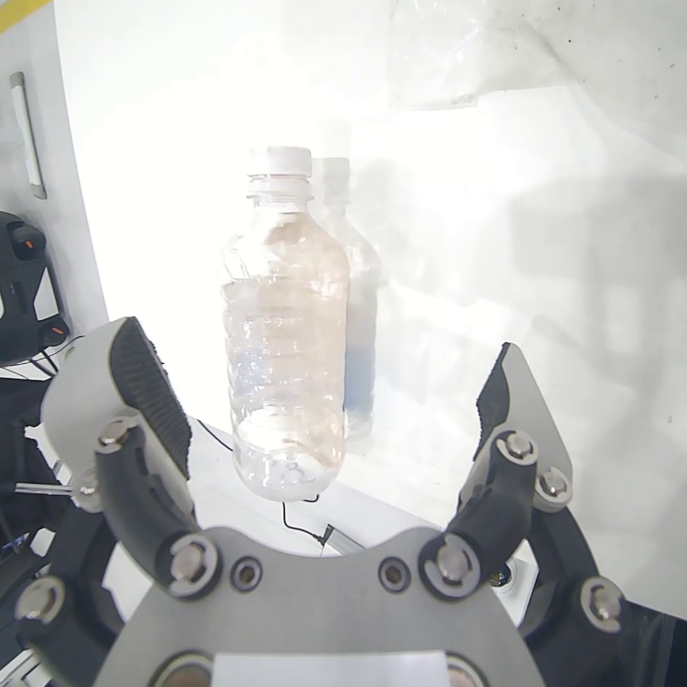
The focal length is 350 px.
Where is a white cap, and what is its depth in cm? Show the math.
Pixel: (274, 160)
Edges: (251, 160), (311, 162)
Apparent span = √((311 - 251)² + (162 - 160)²) = 60 px
True span ≈ 2.6 cm
Distance = focal length × true span / apparent span = 350 × 2.6 / 60 = 15.2 cm
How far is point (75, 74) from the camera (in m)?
0.250
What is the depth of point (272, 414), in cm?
17.8
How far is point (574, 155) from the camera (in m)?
0.128
